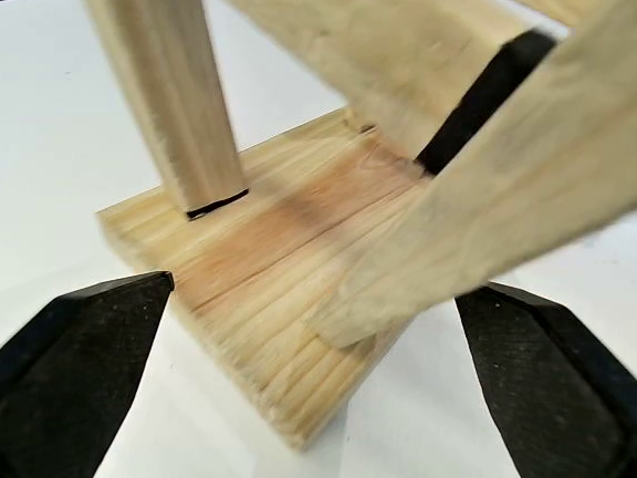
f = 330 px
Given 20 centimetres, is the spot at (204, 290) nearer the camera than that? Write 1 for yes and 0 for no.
1

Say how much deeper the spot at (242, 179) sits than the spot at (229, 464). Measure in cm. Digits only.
5.3

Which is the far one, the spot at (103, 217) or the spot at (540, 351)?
spot at (103, 217)

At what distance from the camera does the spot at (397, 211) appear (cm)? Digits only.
20.4

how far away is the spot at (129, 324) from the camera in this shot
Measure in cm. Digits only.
7.9

